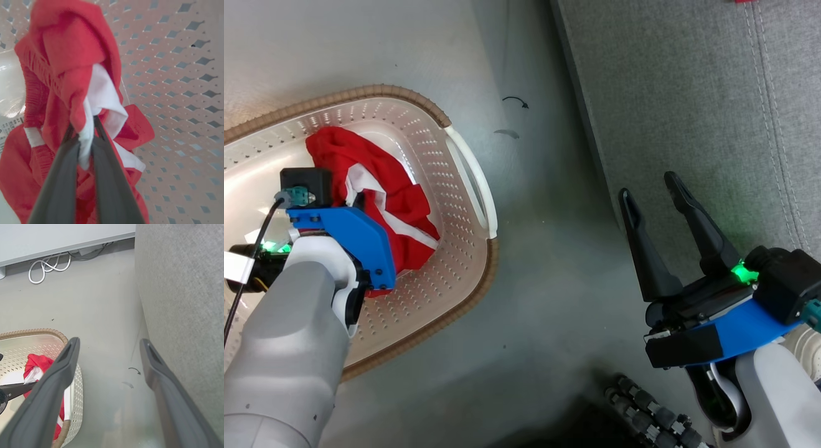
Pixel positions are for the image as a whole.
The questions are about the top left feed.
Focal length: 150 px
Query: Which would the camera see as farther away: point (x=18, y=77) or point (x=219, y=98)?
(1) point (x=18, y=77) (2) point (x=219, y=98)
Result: (1)
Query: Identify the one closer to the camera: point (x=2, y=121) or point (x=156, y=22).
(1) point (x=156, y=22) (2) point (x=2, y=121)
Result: (1)
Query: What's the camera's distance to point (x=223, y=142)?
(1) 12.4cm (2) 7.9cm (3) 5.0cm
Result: (1)
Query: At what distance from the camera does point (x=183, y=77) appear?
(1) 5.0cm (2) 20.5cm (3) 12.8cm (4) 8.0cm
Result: (3)
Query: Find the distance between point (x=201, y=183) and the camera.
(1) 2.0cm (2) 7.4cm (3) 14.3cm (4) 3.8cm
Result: (3)
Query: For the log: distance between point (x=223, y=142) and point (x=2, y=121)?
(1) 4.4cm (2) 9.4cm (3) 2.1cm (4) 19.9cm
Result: (4)
